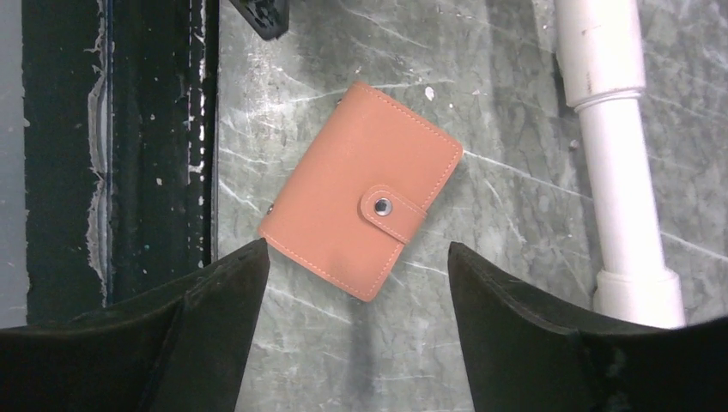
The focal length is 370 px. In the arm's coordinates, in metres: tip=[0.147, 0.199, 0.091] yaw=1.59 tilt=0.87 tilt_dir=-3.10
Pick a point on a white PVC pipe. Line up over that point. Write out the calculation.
White PVC pipe: at (638, 296)
Going straight down, the gripper lands at: (364, 238)
Gap right in the picture ≈ 0.130 m
Gap up in the picture ≈ -0.024 m
Picture right, in the arm's axes = (cos(yaw), sin(yaw)) = (cos(1.59), sin(1.59)) = (-0.019, 1.000)
Picture up, in the arm's axes = (-sin(yaw), cos(yaw)) = (-1.000, -0.019)
Move = gap right × picture right + gap up × picture up = 0.130 × (-0.019, 1.000) + (-0.024) × (-1.000, -0.019) = (0.022, 0.130) m
Goal = tip + move = (0.147, 0.199) + (0.022, 0.130) = (0.169, 0.329) m
Length of the move = √(0.022² + 0.130²) = 0.132 m
Already lined up (within 0.02 m)? 0.132 ≥ 0.02, so no
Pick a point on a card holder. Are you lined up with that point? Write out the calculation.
Card holder: at (347, 212)
Going straight down, the gripper lands at: (364, 238)
Gap right in the picture ≈ -0.009 m
Gap up in the picture ≈ 0.015 m
Picture right, in the arm's axes = (cos(yaw), sin(yaw)) = (cos(1.59), sin(1.59)) = (-0.019, 1.000)
Picture up, in the arm's axes = (-sin(yaw), cos(yaw)) = (-1.000, -0.019)
Move = gap right × picture right + gap up × picture up = -0.009 × (-0.019, 1.000) + 0.015 × (-1.000, -0.019) = (-0.015, -0.009) m
Goal = tip + move = (0.147, 0.199) + (-0.015, -0.009) = (0.132, 0.190) m
Length of the move = √((-0.015)² + (-0.009)²) = 0.017 m
Lined up (within 0.02 m)? 0.017 < 0.02, so yes
